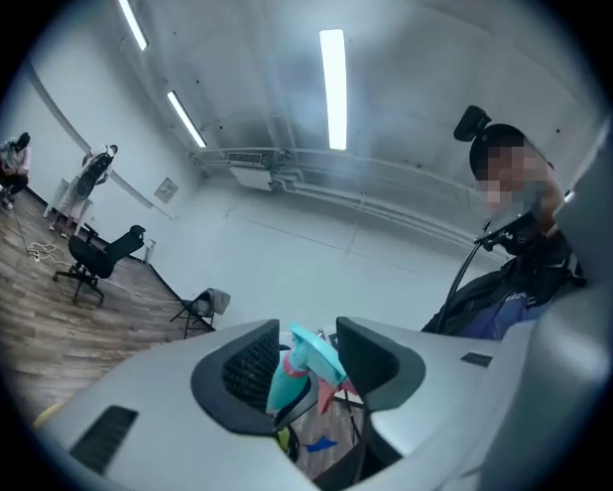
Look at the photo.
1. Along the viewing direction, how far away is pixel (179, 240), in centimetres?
Close to 359.2 cm.
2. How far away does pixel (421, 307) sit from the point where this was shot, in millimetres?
Close to 2125 mm.
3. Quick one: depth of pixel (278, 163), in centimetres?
Its depth is about 310.8 cm.
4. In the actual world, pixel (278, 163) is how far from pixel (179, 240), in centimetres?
Estimated: 354.9 cm.
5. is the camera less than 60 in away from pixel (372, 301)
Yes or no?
No.
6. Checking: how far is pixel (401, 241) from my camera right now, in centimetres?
Approximately 265.6 cm.
